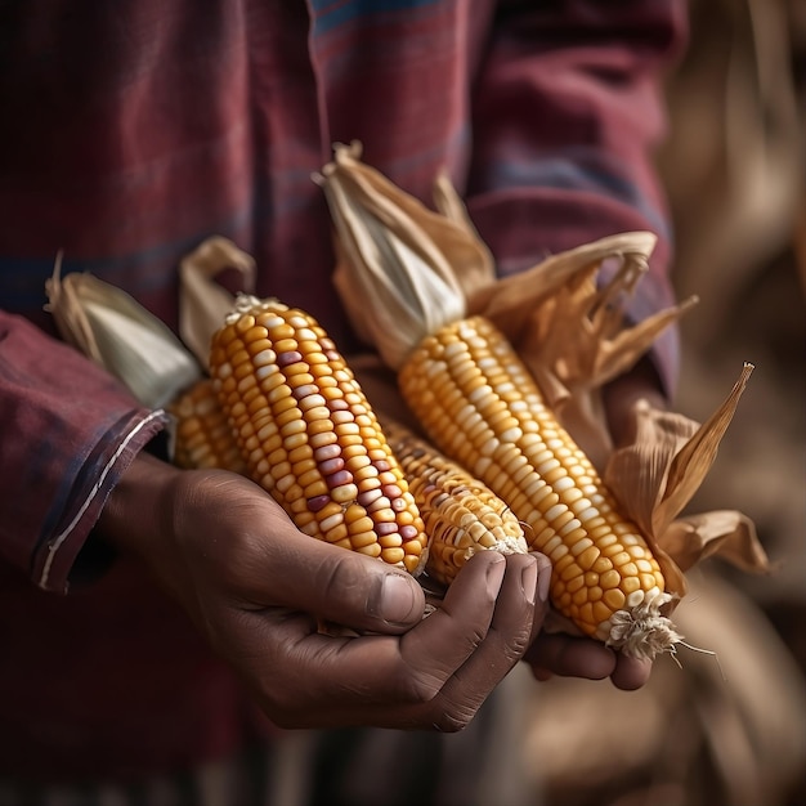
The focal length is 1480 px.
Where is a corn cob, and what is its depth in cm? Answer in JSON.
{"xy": [538, 482], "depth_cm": 58.4}
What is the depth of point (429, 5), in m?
0.66
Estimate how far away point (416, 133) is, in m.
0.69
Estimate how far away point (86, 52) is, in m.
0.59
